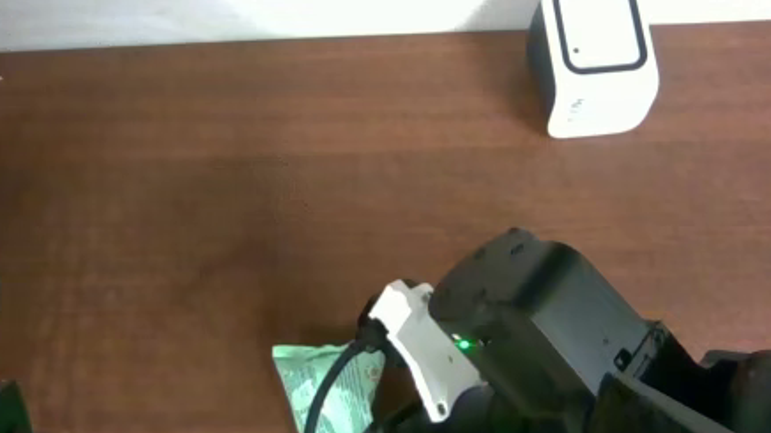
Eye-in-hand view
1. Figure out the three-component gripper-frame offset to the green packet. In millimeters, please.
25 millimeters right; 235 millimeters down; 226 millimeters forward
